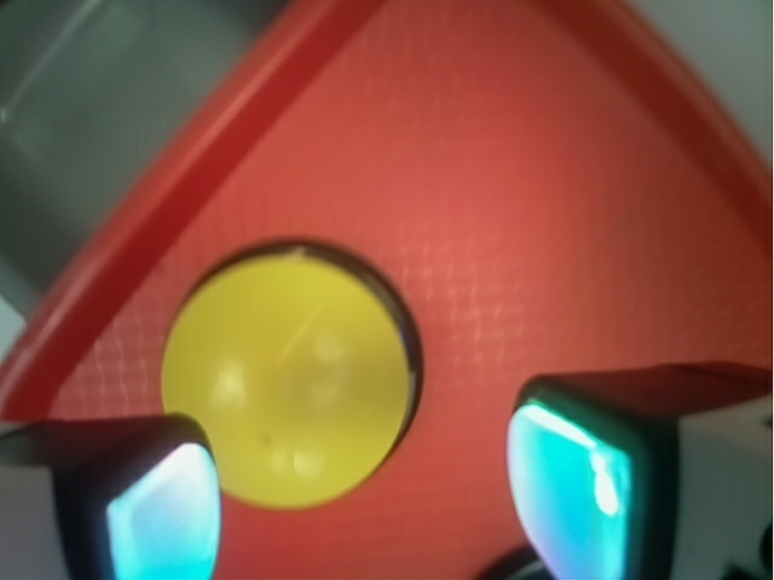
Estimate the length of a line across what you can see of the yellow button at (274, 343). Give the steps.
True size ≈ 7.3 cm
Opposite edges: (220, 268), (369, 475)
Size in the image = √((369 - 220)² + (475 - 268)²) = 255 px
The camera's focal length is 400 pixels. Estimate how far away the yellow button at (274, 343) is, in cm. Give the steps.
Distance from the camera = focal length · true size / size in the image = 400 · 7.3 / 255 = 11.5 cm
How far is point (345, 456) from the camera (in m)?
0.111
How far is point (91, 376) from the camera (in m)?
0.140
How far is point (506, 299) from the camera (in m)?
0.148
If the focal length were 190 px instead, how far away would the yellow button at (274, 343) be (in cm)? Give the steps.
Distance from the camera = focal length · true size / size in the image = 190 · 7.3 / 255 = 5.4 cm
